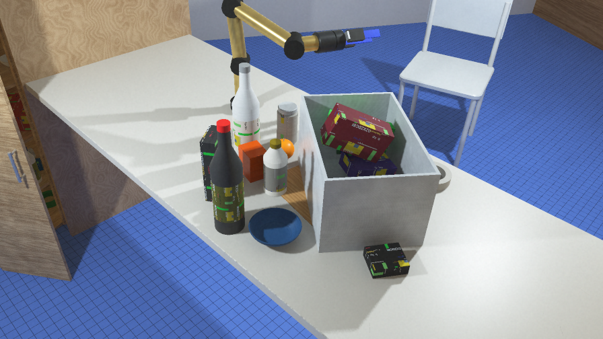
Comparing the bottle @ (227, 183) with the block @ (252, 160), the object at greater depth is the block.
The box @ (356, 133) and the spot at pixel (355, 94) are 0.18 metres apart.
Along the camera's viewing axis, the box @ (356, 133) is 1.25 metres out.
The spot at pixel (480, 266) and the spot at pixel (377, 111) differ in depth, and the closer of them is the spot at pixel (480, 266).
